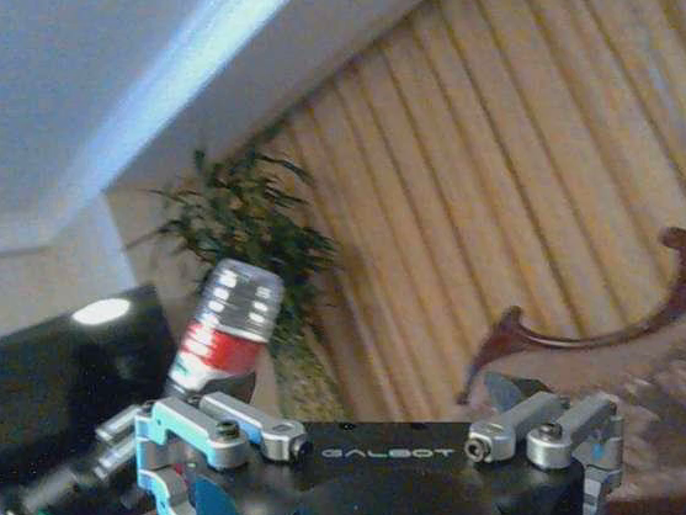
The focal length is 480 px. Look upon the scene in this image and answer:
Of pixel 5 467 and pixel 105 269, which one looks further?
pixel 105 269

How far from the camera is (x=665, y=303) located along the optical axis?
1.446m

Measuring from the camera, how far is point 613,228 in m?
1.971

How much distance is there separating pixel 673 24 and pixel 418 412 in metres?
2.064

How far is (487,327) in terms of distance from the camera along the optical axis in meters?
2.340

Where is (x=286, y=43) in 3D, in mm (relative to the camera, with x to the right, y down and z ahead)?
(-243, -918, 2086)

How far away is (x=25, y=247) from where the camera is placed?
3.077 m

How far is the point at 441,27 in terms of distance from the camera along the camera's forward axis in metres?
2.273

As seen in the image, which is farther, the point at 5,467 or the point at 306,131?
the point at 306,131

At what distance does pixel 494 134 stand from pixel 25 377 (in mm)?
2421

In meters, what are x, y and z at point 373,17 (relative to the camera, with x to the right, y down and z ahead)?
(0.140, -1.087, 2.200)

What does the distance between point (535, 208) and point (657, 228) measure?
47.6 cm

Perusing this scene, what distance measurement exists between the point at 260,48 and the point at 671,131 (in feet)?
5.432

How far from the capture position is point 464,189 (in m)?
2.310

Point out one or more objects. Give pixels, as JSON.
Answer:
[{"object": "bottle", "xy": [225, 328]}]

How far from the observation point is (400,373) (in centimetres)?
266.6

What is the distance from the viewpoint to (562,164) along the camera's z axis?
2.048 meters
